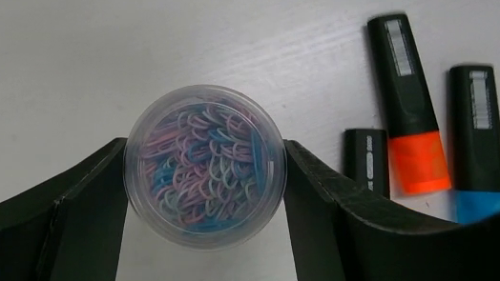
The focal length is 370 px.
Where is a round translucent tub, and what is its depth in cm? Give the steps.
Pixel: (204, 159)
Endpoints: (205, 85), (205, 249)
Apparent span = 249 − 85 = 164 px
Real span ≈ 6.0 cm
Depth = focal length × real span ÷ apparent span = 370 × 6.0 ÷ 164 = 13.5 cm
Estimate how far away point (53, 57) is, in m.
0.23
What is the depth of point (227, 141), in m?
0.14
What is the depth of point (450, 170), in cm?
21.6
